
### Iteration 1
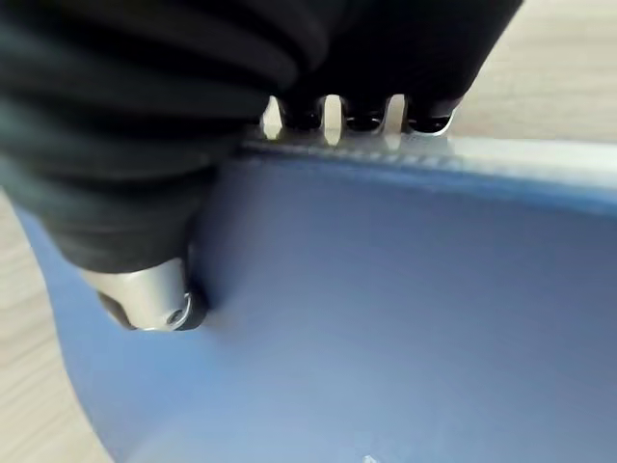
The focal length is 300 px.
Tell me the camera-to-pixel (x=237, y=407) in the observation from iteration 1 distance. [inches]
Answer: Roughly 5.5 inches from the viewpoint.
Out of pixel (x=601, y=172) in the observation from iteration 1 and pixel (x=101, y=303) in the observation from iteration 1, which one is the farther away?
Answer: Pixel (x=101, y=303) in the observation from iteration 1 is deeper.

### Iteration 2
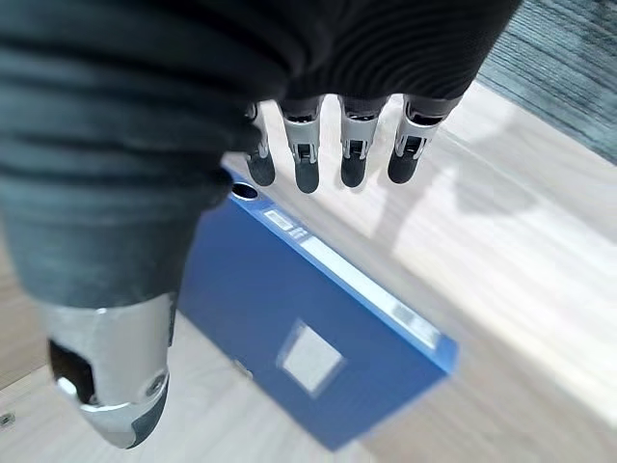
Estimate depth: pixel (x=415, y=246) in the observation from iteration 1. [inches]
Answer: Maybe 3.3 inches.
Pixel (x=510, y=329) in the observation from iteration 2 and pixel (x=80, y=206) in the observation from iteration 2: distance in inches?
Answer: Just about 11.8 inches.
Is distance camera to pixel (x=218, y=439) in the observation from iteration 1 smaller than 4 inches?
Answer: no
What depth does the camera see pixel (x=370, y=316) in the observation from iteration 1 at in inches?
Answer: Its depth is about 3.8 inches.
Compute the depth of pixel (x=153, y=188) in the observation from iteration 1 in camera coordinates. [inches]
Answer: About 3.1 inches.
